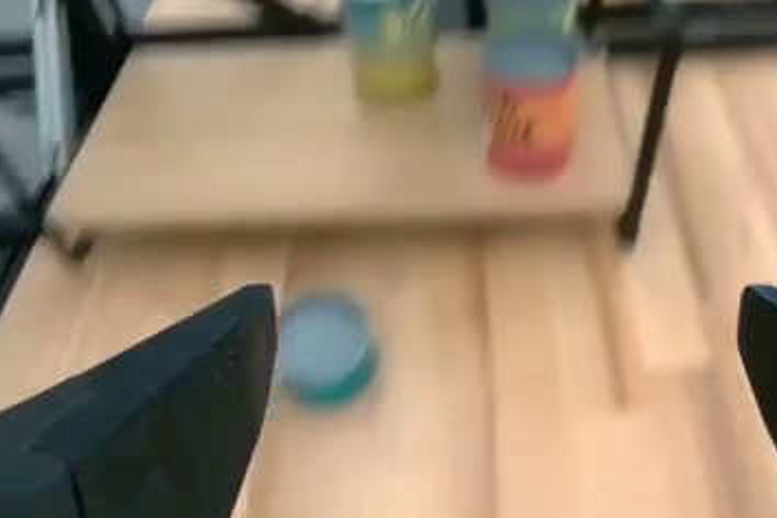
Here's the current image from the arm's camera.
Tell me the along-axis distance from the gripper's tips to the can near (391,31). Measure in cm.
approximately 42.6 centimeters
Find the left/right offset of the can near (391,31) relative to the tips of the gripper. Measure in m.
0.053 meters left
